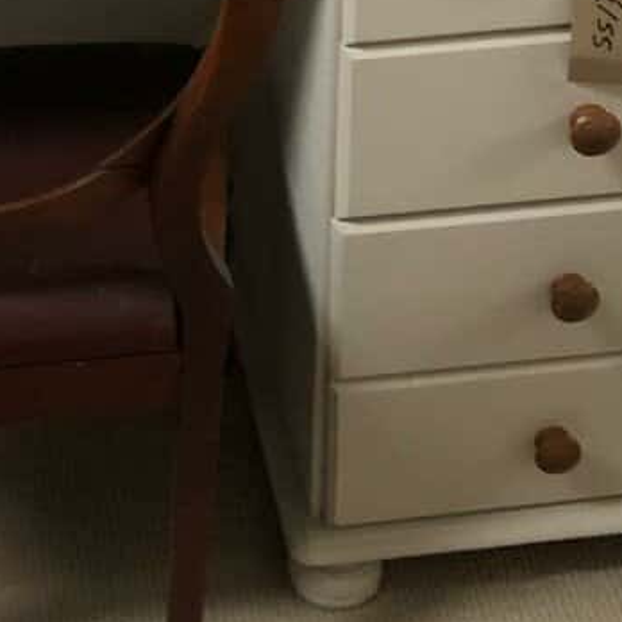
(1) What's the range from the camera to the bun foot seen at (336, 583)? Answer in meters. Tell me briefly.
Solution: The camera is 2.56 m from the bun foot seen at (336, 583).
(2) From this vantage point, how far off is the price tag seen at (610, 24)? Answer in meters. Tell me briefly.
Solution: Estimated at 2.24 m.
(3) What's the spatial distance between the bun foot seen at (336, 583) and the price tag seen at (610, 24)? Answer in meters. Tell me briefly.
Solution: I'd say 0.63 m.
